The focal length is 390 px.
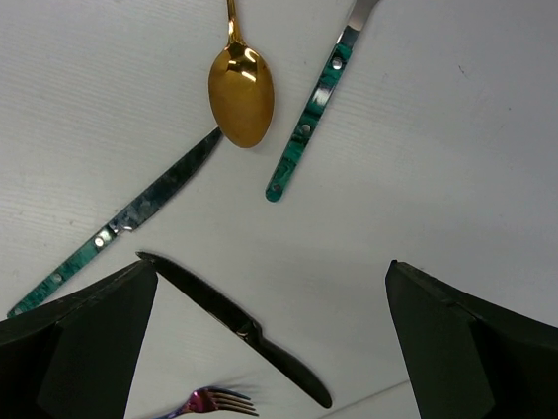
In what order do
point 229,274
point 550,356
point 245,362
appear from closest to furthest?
1. point 550,356
2. point 229,274
3. point 245,362

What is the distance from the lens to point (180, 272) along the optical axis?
30.0 centimetres

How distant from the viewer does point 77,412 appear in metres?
0.089

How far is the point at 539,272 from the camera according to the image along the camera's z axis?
323 millimetres

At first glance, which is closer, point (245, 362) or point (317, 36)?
point (317, 36)

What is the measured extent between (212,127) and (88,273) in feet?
0.491

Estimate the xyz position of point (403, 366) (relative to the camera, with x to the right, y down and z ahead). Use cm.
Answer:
(11.0, 13.8, 34.2)

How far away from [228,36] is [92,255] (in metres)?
0.186

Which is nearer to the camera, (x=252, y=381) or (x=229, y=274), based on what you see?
(x=229, y=274)

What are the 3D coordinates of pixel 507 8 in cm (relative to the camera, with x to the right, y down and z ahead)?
(15.1, -13.3, 26.1)

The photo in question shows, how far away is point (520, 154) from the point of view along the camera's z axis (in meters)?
0.292

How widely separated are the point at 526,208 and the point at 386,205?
0.112 meters

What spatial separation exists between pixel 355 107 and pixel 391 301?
16.8 cm

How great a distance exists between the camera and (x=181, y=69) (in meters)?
0.258

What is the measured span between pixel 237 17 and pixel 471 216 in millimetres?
225

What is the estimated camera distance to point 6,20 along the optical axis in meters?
0.242

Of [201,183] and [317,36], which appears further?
[201,183]

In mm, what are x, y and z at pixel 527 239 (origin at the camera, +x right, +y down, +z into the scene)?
(199, 24, 313)

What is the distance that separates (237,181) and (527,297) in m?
0.262

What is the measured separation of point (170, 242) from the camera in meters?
0.294

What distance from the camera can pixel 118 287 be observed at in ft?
0.371

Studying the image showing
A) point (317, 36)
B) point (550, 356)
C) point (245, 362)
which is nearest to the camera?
point (550, 356)

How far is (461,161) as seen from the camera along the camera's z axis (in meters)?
0.290
